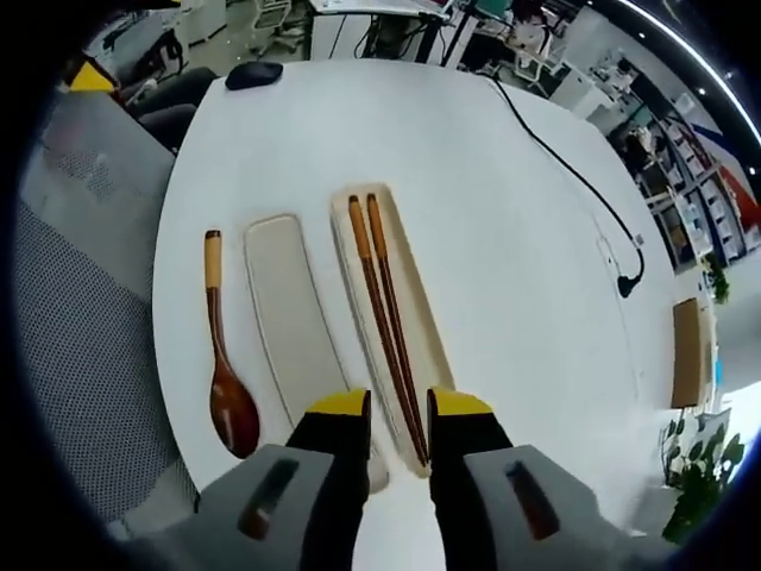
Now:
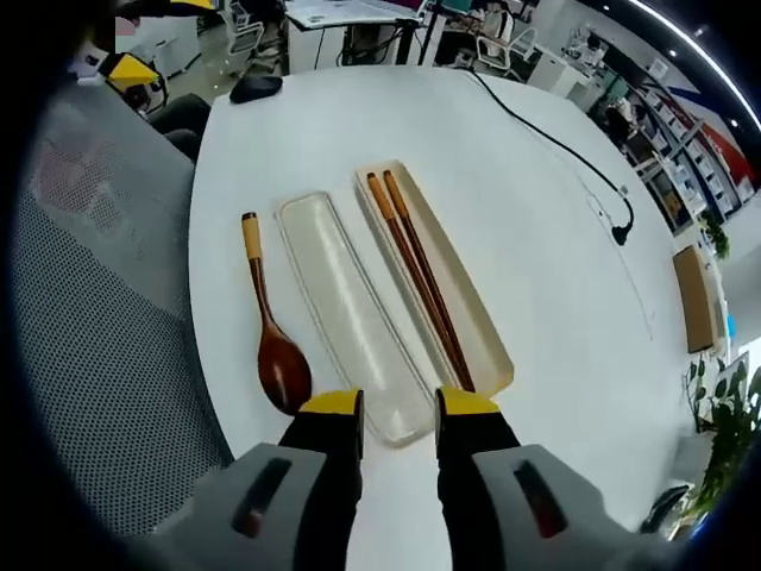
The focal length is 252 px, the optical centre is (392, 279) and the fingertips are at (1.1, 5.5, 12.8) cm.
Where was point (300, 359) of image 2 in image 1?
[249, 403]
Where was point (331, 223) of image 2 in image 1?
[297, 253]
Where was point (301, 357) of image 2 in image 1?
[250, 400]
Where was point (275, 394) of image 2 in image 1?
[223, 435]
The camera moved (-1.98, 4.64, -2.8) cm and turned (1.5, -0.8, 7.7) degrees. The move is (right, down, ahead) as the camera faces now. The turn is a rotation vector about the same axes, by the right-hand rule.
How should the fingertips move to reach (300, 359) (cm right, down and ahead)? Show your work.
Same point in image 1: (249, 403)
Lens distortion: too large to triangulate
Depth ≈ 16.8 cm
Right of the camera ≈ -6.7 cm
Down from the camera ≈ 5.8 cm
From the fingertips = (right, down, depth) − fingertips = (-6.7, 5.8, 16.8) − (1.1, 5.5, 12.8) = (-7.8, 0.3, 4.0) cm
Between the fingers? no
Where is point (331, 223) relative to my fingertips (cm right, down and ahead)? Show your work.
Same point in image 1: (297, 253)
Lens distortion: small
With the camera's turn undone = (297, 253) rotated by (-1.5, 0.8, -7.7) degrees = (299, 272)
Parallax in y = 272 − 223 = 49 px
Pixels from centre = 272 − 279 = -7 px
Depth = (focal length × move down − pixels from centre × move ahead) ÷ parallax = (252 × 4.64 − (-7) × (-2.8)) ÷ 49 = (1169.28 − 19.6) ÷ 49 = 1149.68 ÷ 49 = 23.5 cm
Right of the camera ≈ -5.9 cm
Down from the camera ≈ -5.5 cm
From the fingertips = (right, down, depth) − fingertips = (-5.9, -5.5, 23.5) − (1.1, 5.5, 12.8) = (-7.0, -11.0, 10.7) cm
Between the fingers? no
